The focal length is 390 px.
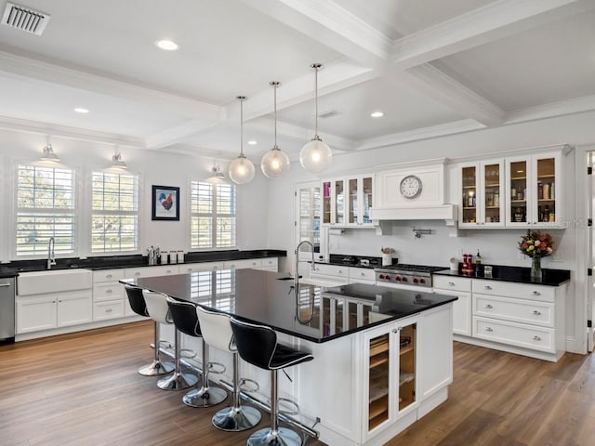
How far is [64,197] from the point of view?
565cm

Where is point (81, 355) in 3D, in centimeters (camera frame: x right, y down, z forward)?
(-244, 150, 439)

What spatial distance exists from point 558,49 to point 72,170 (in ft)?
19.8

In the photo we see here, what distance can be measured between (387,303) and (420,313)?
0.25m

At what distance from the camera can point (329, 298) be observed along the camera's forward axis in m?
3.09

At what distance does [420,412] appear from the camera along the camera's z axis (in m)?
2.94

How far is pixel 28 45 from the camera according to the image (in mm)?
3059

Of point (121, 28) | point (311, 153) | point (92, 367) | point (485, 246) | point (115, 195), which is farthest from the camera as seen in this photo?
point (115, 195)

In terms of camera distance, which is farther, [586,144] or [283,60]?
[586,144]

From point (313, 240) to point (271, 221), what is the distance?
129 centimetres

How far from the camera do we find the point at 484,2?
2.45m

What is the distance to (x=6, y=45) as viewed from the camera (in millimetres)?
3035

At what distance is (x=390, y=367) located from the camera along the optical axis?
261 cm

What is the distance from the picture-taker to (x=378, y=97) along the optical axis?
13.8ft

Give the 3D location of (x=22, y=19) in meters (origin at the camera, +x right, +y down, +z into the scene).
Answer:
(-1.83, -1.36, 2.59)

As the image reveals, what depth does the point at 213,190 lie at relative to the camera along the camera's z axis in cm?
737

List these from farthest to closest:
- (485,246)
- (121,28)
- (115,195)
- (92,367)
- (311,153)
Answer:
(115,195) > (485,246) > (92,367) > (311,153) > (121,28)

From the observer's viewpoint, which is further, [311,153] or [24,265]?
[24,265]

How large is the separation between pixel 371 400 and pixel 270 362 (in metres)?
0.73

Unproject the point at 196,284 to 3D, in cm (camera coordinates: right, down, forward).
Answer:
(-102, 62, 393)

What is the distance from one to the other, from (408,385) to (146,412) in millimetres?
2029

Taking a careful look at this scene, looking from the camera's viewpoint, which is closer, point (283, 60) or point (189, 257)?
point (283, 60)

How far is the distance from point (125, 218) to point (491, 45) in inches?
216
